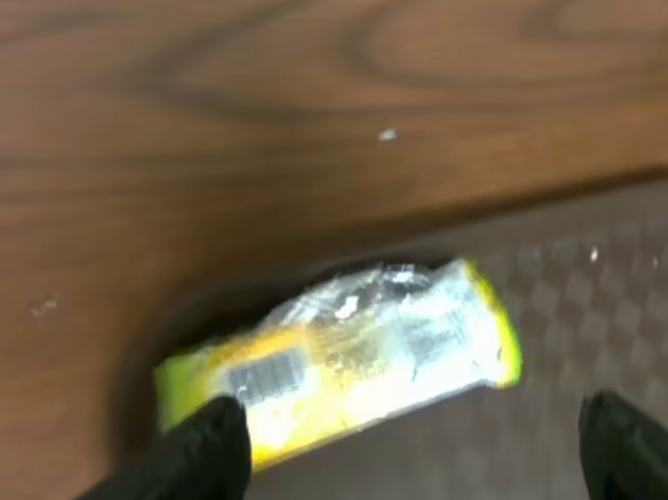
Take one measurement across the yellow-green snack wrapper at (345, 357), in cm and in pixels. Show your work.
Actual size ~ 13.4 cm
Endpoints: (159, 419), (502, 305)
Apparent size = sqrt((502 - 159)**2 + (419 - 305)**2) = 361 px
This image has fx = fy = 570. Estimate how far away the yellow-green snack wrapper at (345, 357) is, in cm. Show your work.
Distance = focal length * actual size / apparent size = 570 * 13.4 / 361 = 21.2 cm
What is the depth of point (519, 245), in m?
0.256
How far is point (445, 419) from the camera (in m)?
0.225
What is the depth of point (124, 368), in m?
0.207
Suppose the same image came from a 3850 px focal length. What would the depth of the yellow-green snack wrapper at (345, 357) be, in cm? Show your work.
Distance = focal length * actual size / apparent size = 3850 * 13.4 / 361 = 142.9 cm
